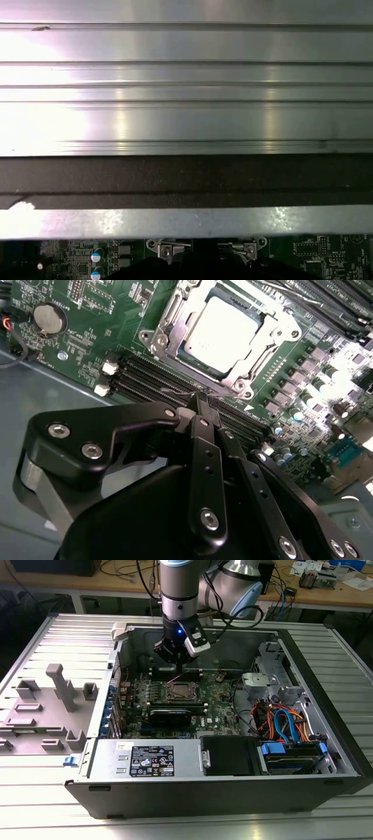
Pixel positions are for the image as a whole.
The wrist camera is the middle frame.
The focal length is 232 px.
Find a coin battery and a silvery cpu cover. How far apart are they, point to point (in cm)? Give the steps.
Coin battery: pixel (50, 316), depth ≈ 16.3 cm
Silvery cpu cover: pixel (274, 325), depth ≈ 15.8 cm
Gap in the image plane ≈ 15.8 cm
Depth gap = 16.3 - 15.8 = 0.5 cm
Distance = √(gap in the image plane² + depth gap²) = √(15.8² + 0.5²) = 15.8 cm
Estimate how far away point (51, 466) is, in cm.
6.9
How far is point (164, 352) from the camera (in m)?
0.173
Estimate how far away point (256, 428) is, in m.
0.207
